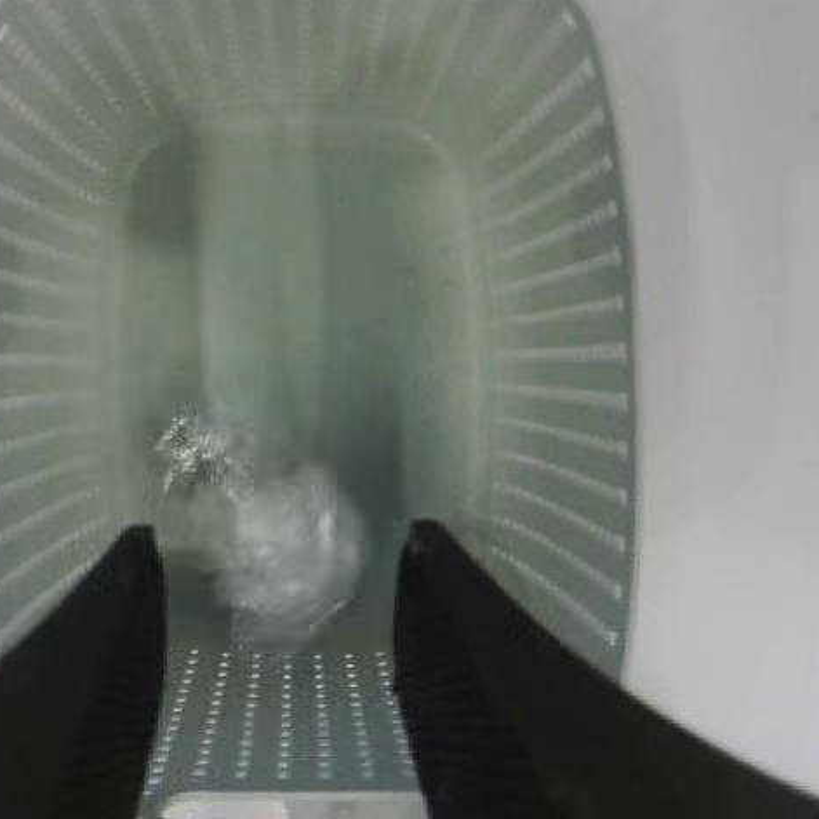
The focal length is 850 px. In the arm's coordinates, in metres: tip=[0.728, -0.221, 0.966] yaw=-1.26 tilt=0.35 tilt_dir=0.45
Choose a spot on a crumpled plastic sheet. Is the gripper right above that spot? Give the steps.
Crumpled plastic sheet: pixel (268, 532)
Going straight down, the gripper lands at: (291, 404)
Gap right in the picture ≈ -0.007 m
Gap up in the picture ≈ -0.043 m
Picture right, in the arm's axes = (cos(yaw), sin(yaw)) = (cos(-1.26), sin(-1.26)) = (0.306, -0.952)
Picture up, in the arm's axes = (-sin(yaw), cos(yaw)) = (0.952, 0.306)
Move = gap right · picture right + gap up · picture up = -0.007 · (0.306, -0.952) + (-0.043) · (0.952, 0.306) = (-0.043, -0.006) m
Goal = tip + move = (0.728, -0.221) + (-0.043, -0.006) = (0.685, -0.227) m
Distance to move = √((-0.043)² + (-0.006)²) = 0.043 m
Lined up (within 0.02 m)? 0.043 ≥ 0.02, so no
